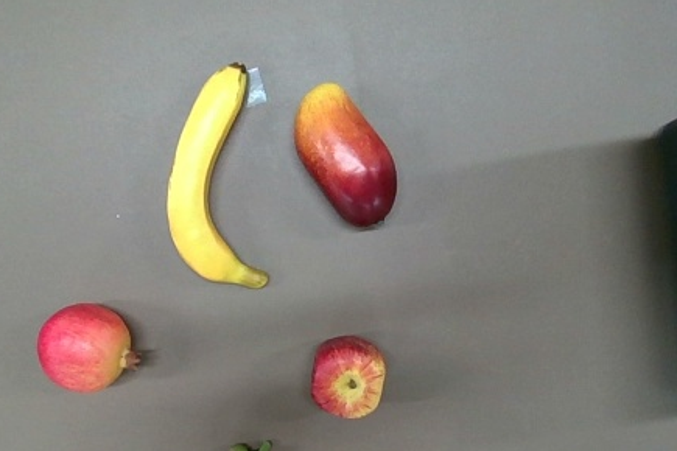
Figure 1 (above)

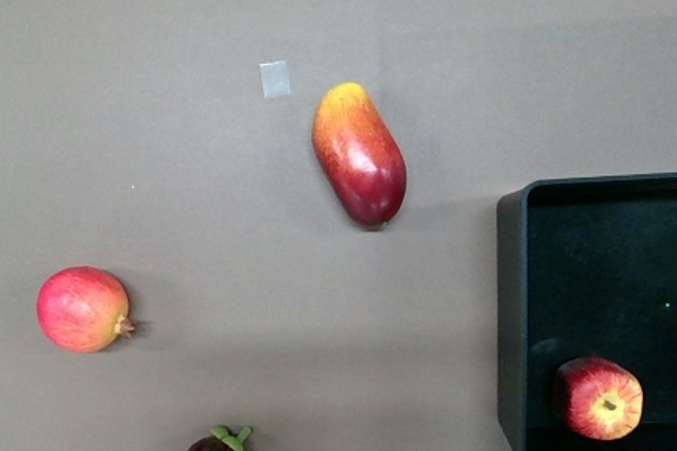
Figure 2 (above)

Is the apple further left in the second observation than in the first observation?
no

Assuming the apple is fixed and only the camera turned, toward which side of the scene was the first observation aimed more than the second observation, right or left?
right

